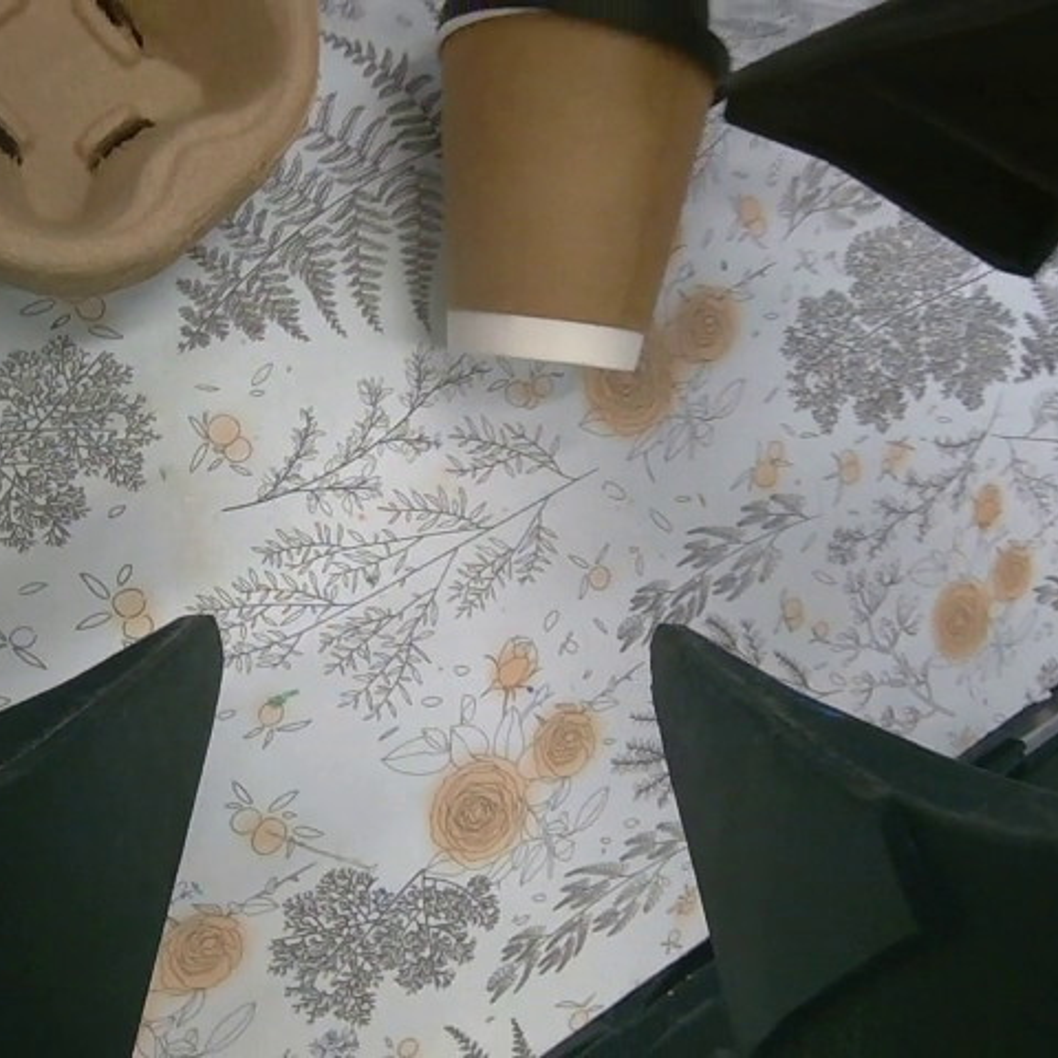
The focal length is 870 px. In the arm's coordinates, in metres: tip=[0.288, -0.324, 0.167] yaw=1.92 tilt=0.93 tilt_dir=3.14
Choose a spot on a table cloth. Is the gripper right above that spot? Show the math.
Table cloth: at (878, 472)
Spot straight below the gripper: (253, 581)
Offset right in the picture: about 0.276 m
Offset up in the picture: about 0.041 m
Picture right, in the arm's axes = (cos(yaw), sin(yaw)) = (cos(1.92), sin(1.92)) = (-0.342, 0.940)
Picture up, in the arm's axes = (-sin(yaw), cos(yaw)) = (-0.940, -0.342)
Move = offset right * picture right + offset up * picture up = 0.276 * (-0.342, 0.940) + 0.041 * (-0.940, -0.342) = (-0.133, 0.245) m
New position = tip + move = (0.288, -0.324) + (-0.133, 0.245) = (0.155, -0.079) m
Distance to move = sqrt((-0.133)^2 + 0.245^2) = 0.279 m
Lined up (within 0.02 m)? 0.279 >= 0.02, so no
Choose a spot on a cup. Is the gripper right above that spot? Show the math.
Cup: at (578, 100)
Spot straight below the gripper: (253, 581)
Offset right in the picture: about 0.067 m
Offset up in the picture: about 0.132 m
Picture right, in the arm's axes = (cos(yaw), sin(yaw)) = (cos(1.92), sin(1.92)) = (-0.342, 0.940)
Picture up, in the arm's axes = (-sin(yaw), cos(yaw)) = (-0.940, -0.342)
Move = offset right * picture right + offset up * picture up = 0.067 * (-0.342, 0.940) + 0.132 * (-0.940, -0.342) = (-0.147, 0.018) m
New position = tip + move = (0.288, -0.324) + (-0.147, 0.018) = (0.141, -0.306) m
Distance to move = sqrt((-0.147)^2 + 0.018^2) = 0.148 m
Lined up (within 0.02 m)? 0.148 >= 0.02, so no
